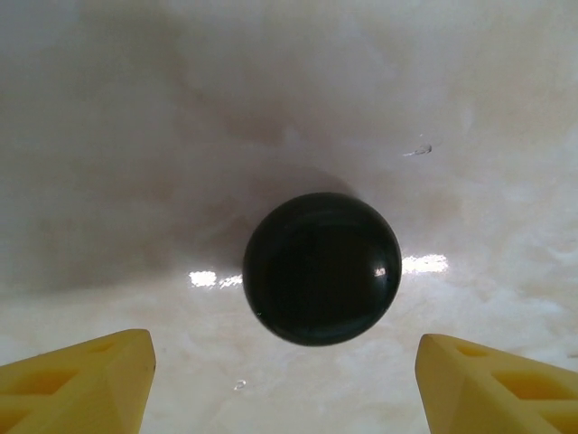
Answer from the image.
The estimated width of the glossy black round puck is 0.05 meters.
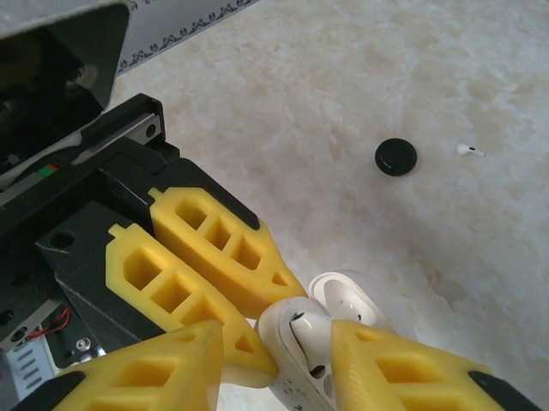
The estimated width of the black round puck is 0.05 meters.
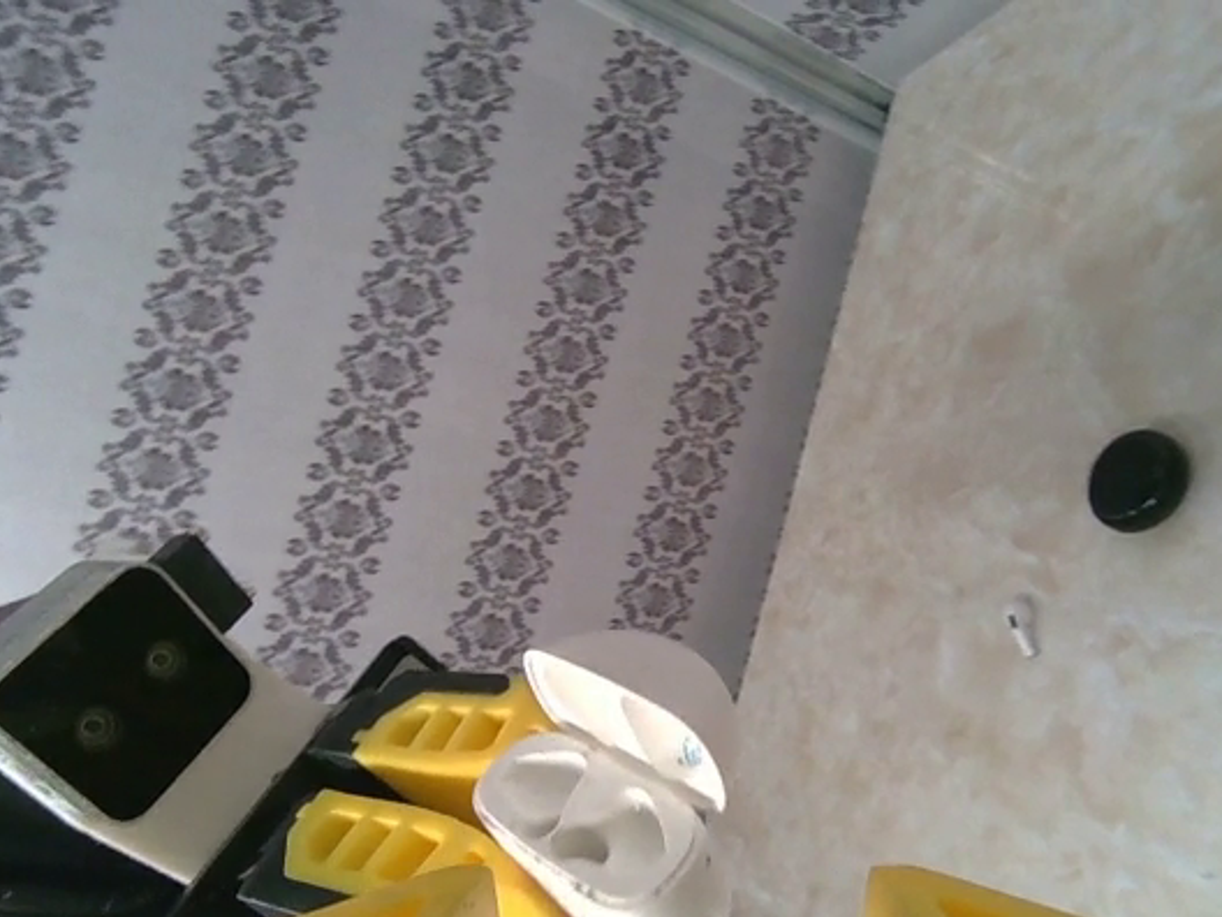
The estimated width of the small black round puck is 0.05 meters.
